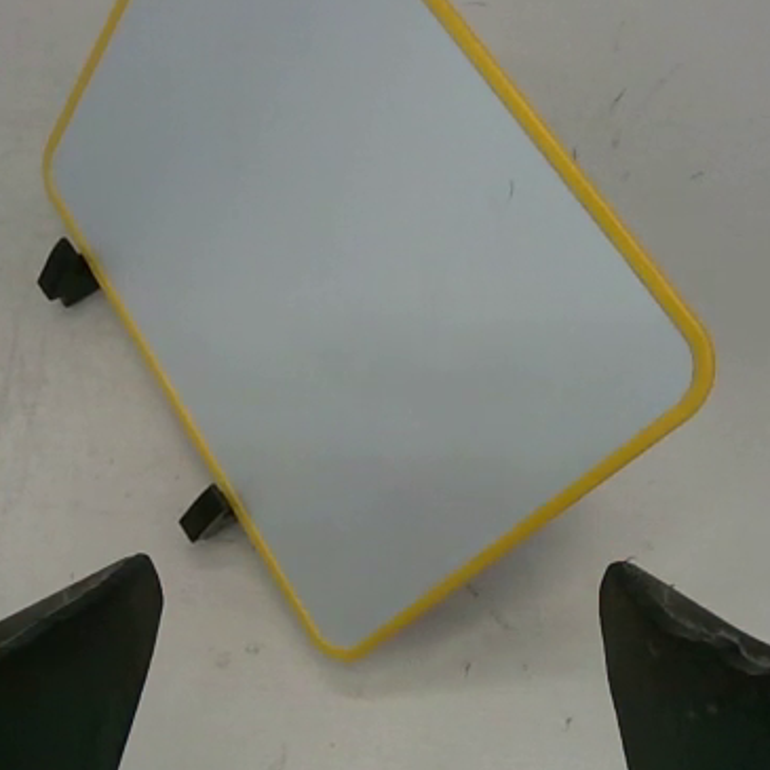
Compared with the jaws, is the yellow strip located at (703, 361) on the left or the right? To line up with the yellow strip located at (703, 361), the gripper must shift right.
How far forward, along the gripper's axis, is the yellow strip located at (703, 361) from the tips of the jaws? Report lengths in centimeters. The remaining forward travel before the fingers are even with the yellow strip located at (703, 361) is 10.4 cm.
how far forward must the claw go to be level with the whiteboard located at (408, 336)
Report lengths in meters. Depth-wise, along the approach, the whiteboard located at (408, 336) lies in front of the fingers by 0.155 m.
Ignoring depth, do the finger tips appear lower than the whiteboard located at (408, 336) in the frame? Yes.
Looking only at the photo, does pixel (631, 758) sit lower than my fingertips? Yes.
